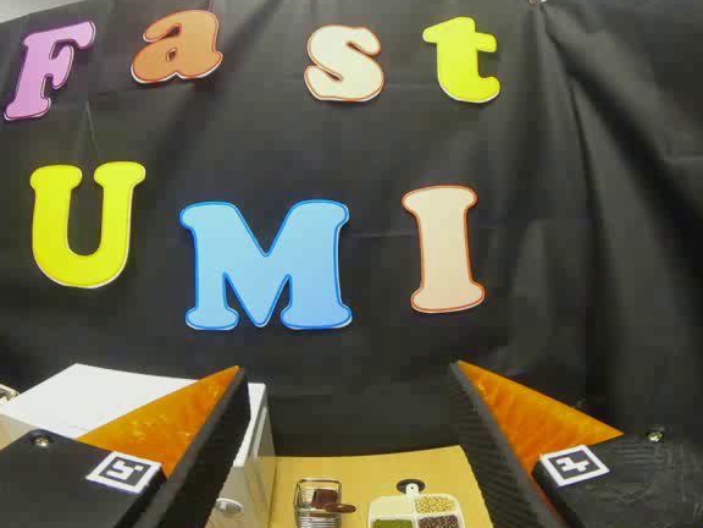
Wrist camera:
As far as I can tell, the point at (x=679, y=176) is 20.8 inches from the camera.
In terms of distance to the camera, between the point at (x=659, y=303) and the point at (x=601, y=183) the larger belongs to the point at (x=601, y=183).
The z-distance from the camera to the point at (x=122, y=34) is 26.5 inches.
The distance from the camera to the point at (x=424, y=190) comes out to 32.1 inches.
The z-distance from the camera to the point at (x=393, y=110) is 31.4 inches.
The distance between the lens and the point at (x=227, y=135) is 29.3 inches.
